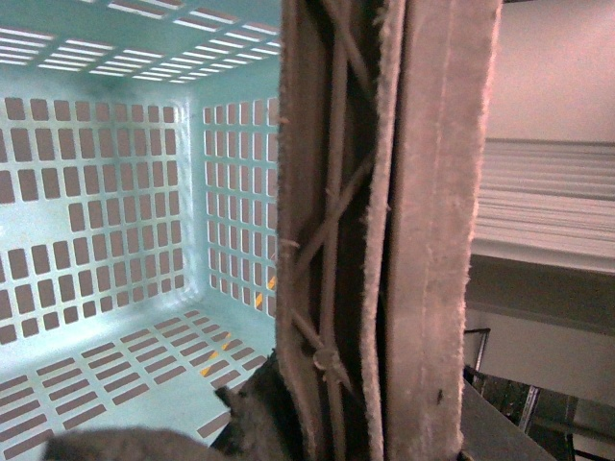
The depth of the spot at (61, 392) is 26.6 cm.
In camera coordinates, the spot at (188, 409) has a depth of 25.8 cm.
From where the picture was taken, the spot at (216, 41) is about 21.6 cm away.
From where the picture was taken, the spot at (180, 413) is about 25.5 cm away.
